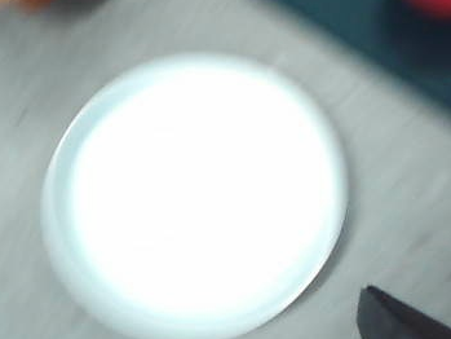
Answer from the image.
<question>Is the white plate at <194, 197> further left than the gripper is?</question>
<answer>No.</answer>
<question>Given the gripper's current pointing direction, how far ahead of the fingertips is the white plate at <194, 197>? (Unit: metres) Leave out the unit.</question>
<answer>0.24</answer>
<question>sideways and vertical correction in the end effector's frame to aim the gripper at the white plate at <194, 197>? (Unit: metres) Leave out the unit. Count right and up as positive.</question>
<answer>0.03, -0.08</answer>
